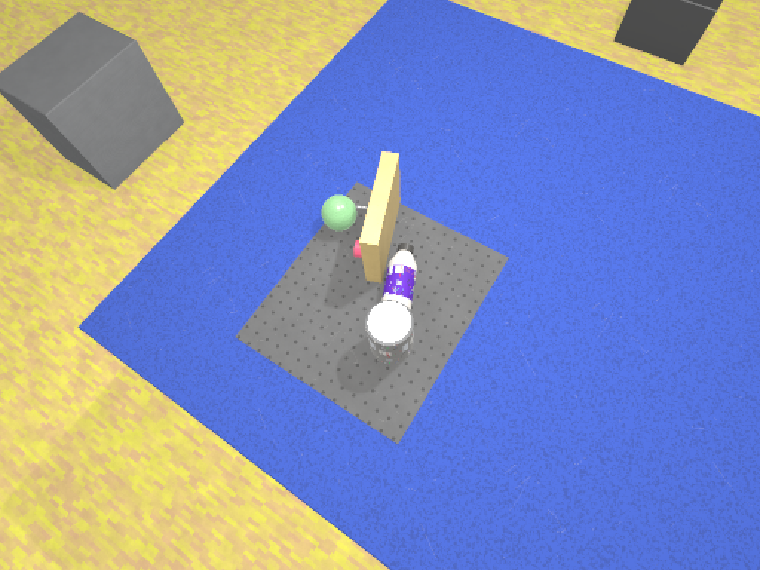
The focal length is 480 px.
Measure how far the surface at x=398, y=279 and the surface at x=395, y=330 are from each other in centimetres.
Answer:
12.6
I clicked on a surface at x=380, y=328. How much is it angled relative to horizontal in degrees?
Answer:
1
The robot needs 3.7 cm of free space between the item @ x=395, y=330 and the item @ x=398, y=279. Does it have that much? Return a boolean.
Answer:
False
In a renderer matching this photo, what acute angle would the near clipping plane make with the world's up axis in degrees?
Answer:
65
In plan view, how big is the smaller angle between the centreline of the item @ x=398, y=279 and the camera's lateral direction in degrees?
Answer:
80
